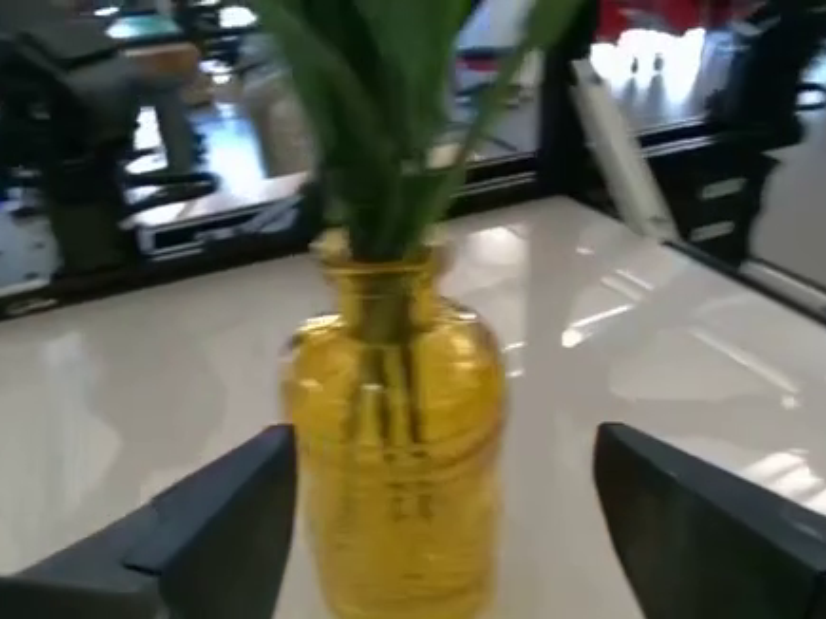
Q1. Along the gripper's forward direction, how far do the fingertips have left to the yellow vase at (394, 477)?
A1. About 1.7in

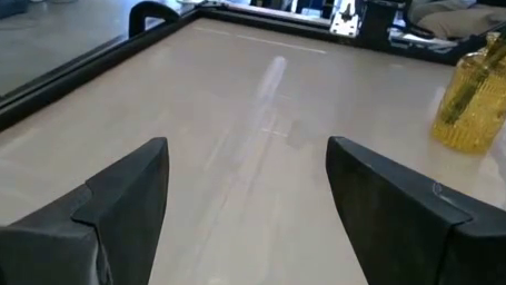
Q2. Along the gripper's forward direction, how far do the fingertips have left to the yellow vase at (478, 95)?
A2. About 10.4in

